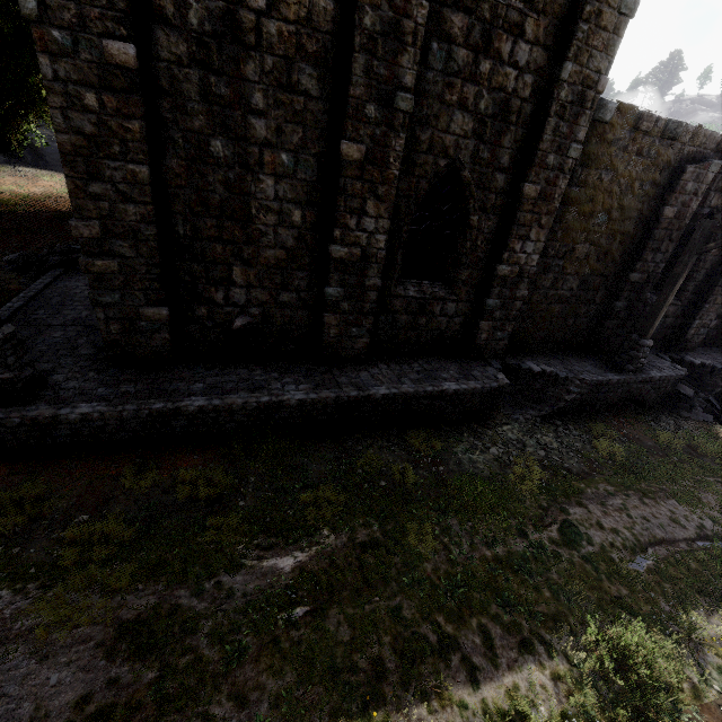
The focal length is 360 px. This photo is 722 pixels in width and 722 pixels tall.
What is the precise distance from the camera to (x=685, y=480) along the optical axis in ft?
30.9

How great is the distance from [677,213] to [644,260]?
1463 millimetres

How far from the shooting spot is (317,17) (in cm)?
625

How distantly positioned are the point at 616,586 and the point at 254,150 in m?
10.4

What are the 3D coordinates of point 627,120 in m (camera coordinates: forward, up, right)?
(9.14, 6.10, 6.76)

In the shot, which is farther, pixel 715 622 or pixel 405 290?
pixel 405 290

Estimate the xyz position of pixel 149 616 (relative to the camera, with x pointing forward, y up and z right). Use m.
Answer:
(4.67, -3.30, -2.74)

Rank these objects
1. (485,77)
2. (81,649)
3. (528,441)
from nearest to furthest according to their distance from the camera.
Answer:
(81,649) → (485,77) → (528,441)

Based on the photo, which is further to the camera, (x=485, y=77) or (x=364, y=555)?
(x=485, y=77)

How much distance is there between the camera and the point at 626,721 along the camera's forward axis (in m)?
4.68

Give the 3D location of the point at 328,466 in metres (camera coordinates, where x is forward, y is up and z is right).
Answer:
(7.61, -2.22, -0.68)

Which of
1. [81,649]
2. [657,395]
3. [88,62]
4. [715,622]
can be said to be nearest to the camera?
[81,649]

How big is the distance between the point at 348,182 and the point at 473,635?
8194 mm

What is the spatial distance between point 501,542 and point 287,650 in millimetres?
4090

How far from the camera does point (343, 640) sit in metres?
4.86

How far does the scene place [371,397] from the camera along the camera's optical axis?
8492 mm

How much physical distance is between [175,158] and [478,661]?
949 centimetres

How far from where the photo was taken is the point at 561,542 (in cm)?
698

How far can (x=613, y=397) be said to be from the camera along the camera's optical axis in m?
11.6

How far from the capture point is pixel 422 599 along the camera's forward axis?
5.54m

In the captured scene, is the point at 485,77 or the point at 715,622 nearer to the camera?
the point at 715,622

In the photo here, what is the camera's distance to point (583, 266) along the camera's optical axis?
36.6 feet

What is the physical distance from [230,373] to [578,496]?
27.7 ft
